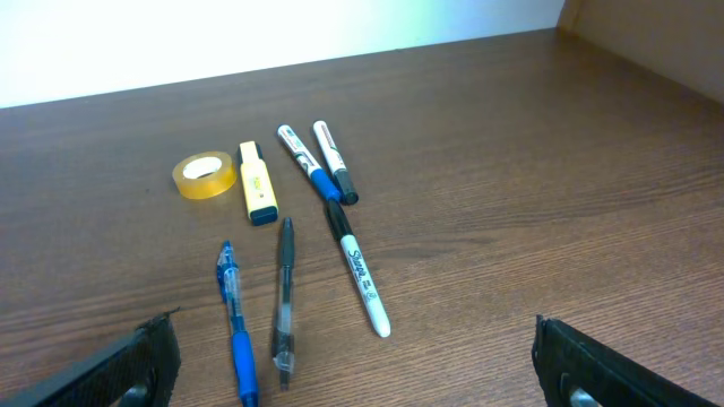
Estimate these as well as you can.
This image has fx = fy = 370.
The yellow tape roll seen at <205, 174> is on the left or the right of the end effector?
left
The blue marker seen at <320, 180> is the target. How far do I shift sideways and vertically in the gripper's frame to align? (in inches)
left by 1.5 in / down by 2.1 in
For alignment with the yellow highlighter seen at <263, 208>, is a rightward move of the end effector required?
no
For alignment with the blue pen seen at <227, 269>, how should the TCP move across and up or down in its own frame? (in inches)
left by 3.9 in / down by 3.6 in
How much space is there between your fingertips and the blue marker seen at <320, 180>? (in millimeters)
257 mm
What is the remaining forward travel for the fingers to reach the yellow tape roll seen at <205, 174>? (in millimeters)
268 mm
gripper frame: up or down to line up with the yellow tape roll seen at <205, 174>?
down
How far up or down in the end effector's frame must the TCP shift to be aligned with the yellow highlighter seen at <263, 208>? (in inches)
down by 2.6 in
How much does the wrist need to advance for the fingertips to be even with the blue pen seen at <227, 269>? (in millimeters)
159 mm
